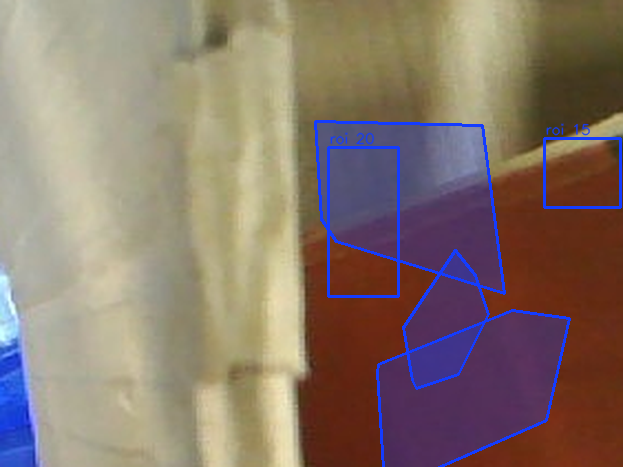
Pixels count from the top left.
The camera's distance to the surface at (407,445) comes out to 0.21 m.
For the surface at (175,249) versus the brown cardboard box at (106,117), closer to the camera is the surface at (175,249).
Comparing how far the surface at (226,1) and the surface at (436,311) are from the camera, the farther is the surface at (436,311).
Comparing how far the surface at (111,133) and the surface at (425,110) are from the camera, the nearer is the surface at (111,133).
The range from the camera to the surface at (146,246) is 0.10 m.
